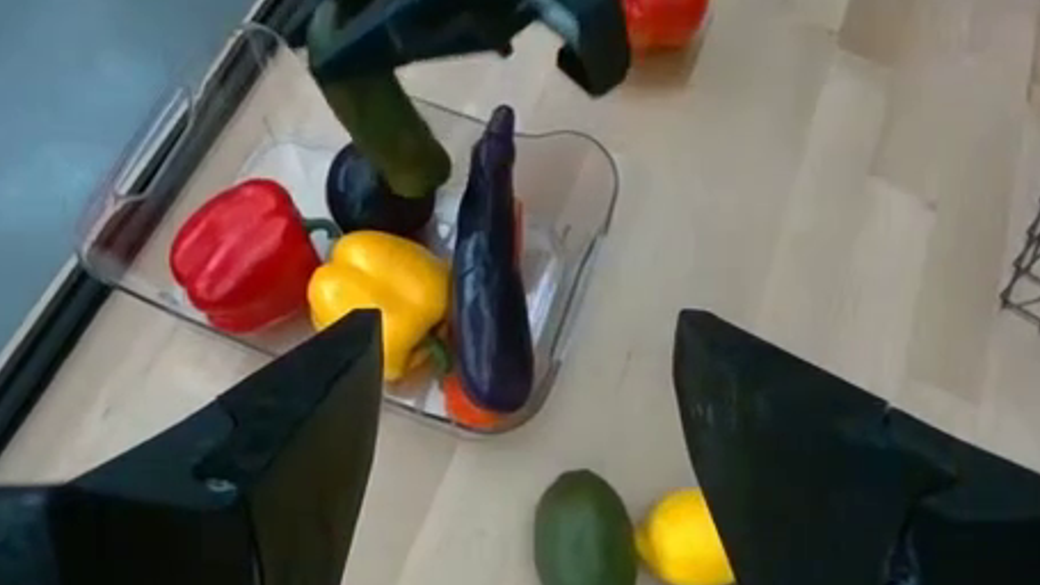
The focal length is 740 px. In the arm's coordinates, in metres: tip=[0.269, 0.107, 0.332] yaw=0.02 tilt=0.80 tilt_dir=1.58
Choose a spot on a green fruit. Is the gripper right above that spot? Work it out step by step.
Green fruit: pixel (581, 519)
Where the gripper would land: (488, 511)
Offset right in the picture ≈ 0.046 m
Offset up in the picture ≈ -0.008 m
Picture right, in the arm's axes = (cos(yaw), sin(yaw)) = (cos(0.02), sin(0.02)) = (1.000, 0.020)
Picture up, in the arm's axes = (-sin(yaw), cos(yaw)) = (-0.020, 1.000)
Move = offset right × picture right + offset up × picture up = 0.046 × (1.000, 0.020) + (-0.008) × (-0.020, 1.000) = (0.046, -0.007) m
Target = tip + move = (0.269, 0.107) + (0.046, -0.007) = (0.315, 0.100) m
Distance to move = √(0.046² + (-0.007)²) = 0.047 m
Lined up (within 0.02 m)? 0.047 ≥ 0.02, so no
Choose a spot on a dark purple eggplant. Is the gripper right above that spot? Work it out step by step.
Dark purple eggplant: pixel (490, 327)
Where the gripper would land: (488, 511)
Offset right in the picture ≈ 0.001 m
Offset up in the picture ≈ 0.081 m
Picture right, in the arm's axes = (cos(yaw), sin(yaw)) = (cos(0.02), sin(0.02)) = (1.000, 0.020)
Picture up, in the arm's axes = (-sin(yaw), cos(yaw)) = (-0.020, 1.000)
Move = offset right × picture right + offset up × picture up = 0.001 × (1.000, 0.020) + 0.081 × (-0.020, 1.000) = (-0.001, 0.081) m
Target = tip + move = (0.269, 0.107) + (-0.001, 0.081) = (0.268, 0.188) m
Distance to move = √((-0.001)² + 0.081²) = 0.081 m
Lined up (within 0.02 m)? 0.081 ≥ 0.02, so no
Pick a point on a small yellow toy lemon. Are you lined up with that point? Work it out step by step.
Small yellow toy lemon: pixel (677, 538)
Where the gripper would land: (488, 511)
Offset right in the picture ≈ 0.095 m
Offset up in the picture ≈ -0.017 m
Picture right, in the arm's axes = (cos(yaw), sin(yaw)) = (cos(0.02), sin(0.02)) = (1.000, 0.020)
Picture up, in the arm's axes = (-sin(yaw), cos(yaw)) = (-0.020, 1.000)
Move = offset right × picture right + offset up × picture up = 0.095 × (1.000, 0.020) + (-0.017) × (-0.020, 1.000) = (0.095, -0.015) m
Target = tip + move = (0.269, 0.107) + (0.095, -0.015) = (0.364, 0.092) m
Distance to move = √(0.095² + (-0.015)²) = 0.096 m
Lined up (within 0.02 m)? 0.096 ≥ 0.02, so no
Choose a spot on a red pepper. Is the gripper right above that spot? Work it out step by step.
Red pepper: pixel (245, 259)
Where the gripper would land: (488, 511)
Offset right in the picture ≈ -0.135 m
Offset up in the picture ≈ 0.126 m
Picture right, in the arm's axes = (cos(yaw), sin(yaw)) = (cos(0.02), sin(0.02)) = (1.000, 0.020)
Picture up, in the arm's axes = (-sin(yaw), cos(yaw)) = (-0.020, 1.000)
Move = offset right × picture right + offset up × picture up = -0.135 × (1.000, 0.020) + 0.126 × (-0.020, 1.000) = (-0.138, 0.123) m
Target = tip + move = (0.269, 0.107) + (-0.138, 0.123) = (0.131, 0.230) m
Distance to move = √((-0.138)² + 0.123²) = 0.185 m
Lined up (within 0.02 m)? 0.185 ≥ 0.02, so no
